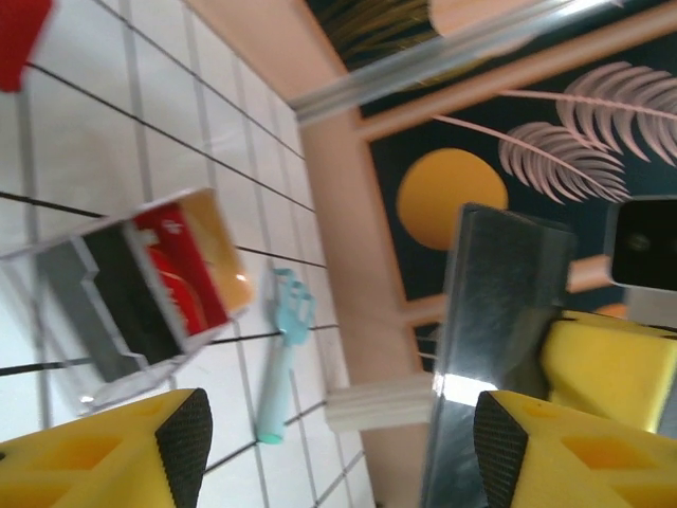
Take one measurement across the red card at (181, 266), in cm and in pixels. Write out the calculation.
Real span ≈ 8.8 cm
Endpoints: (154, 208), (210, 327)
Span in the image = √((210 - 154)² + (327 - 208)²) = 132 px
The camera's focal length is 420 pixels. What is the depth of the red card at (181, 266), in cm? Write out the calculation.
Distance = focal length · real span / span in the image = 420 · 8.8 / 132 = 28.0 cm
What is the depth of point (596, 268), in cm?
63.7
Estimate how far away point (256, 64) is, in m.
0.651
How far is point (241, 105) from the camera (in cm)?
57.0
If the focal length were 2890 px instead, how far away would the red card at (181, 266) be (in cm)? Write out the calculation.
Distance = focal length · real span / span in the image = 2890 · 8.8 / 132 = 192.7 cm
